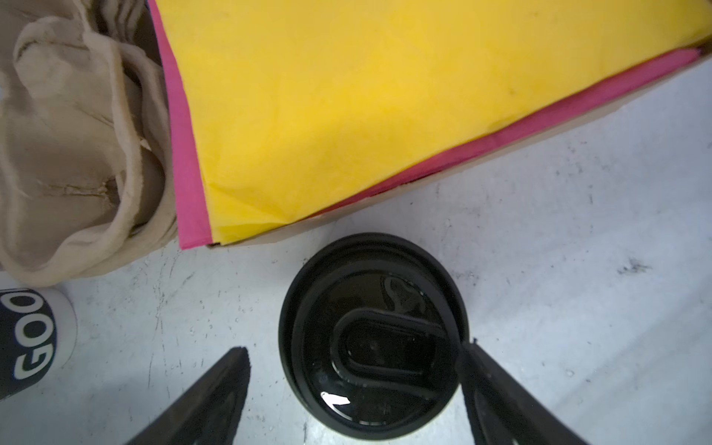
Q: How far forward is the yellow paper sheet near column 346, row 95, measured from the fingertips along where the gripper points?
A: 0.050 metres
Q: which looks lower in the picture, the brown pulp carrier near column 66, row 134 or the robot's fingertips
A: The robot's fingertips
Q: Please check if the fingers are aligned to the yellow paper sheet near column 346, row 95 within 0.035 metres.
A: No
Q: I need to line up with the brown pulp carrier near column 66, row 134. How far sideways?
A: Left 0.169 metres
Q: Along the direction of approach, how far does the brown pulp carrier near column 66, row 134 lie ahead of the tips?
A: 0.087 metres
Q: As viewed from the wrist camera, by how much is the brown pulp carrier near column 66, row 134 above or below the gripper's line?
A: Up 0.063 metres
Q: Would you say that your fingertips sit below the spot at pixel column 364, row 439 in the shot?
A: No
